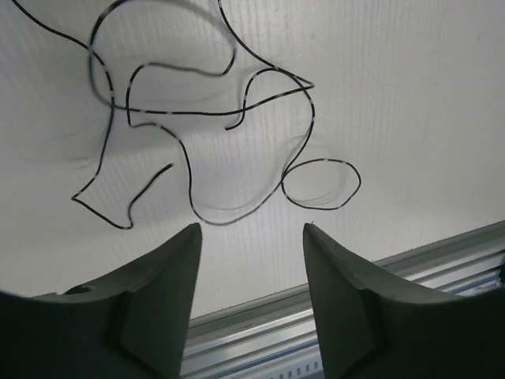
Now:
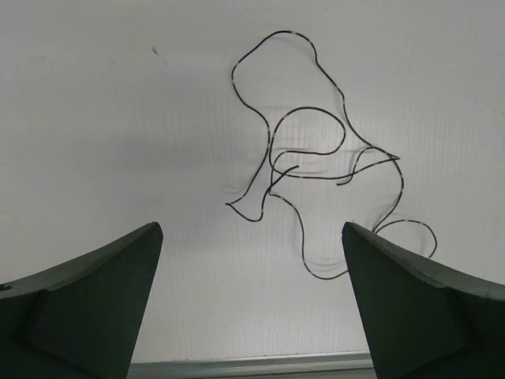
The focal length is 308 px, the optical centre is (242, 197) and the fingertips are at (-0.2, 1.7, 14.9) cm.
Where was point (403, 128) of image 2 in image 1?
[309, 29]
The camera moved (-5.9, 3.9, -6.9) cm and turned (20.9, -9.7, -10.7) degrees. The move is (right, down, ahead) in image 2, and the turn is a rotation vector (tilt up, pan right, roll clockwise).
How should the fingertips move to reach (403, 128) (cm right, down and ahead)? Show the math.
Same point in image 1: (309, 29)
Lens distortion: small
Corrected for the turn = (309, 29) rotated by (-20.9, 9.7, 10.7) degrees = (374, 168)
Disparity in y = 168 - 128 = 40 px
Pixels from centre = 168 - 197 = -29 px
Depth = (focal length * move down - pixels from centre * move ahead) / disparity = (308 * 3.9 - (-29) * (-6.9)) / 40 = (1201.2 - 200.1) / 40 = 1001.1 / 40 = 25.0 cm
Right of the camera ≈ 13.5 cm
Down from the camera ≈ -5.7 cm
Offset = (right, down, depth) - fingertips = (13.5, -5.7, 25.0) - (-0.2, 1.7, 14.9) = (13.7, -7.4, 10.1) cm
Is that point where the fingertips would close? no
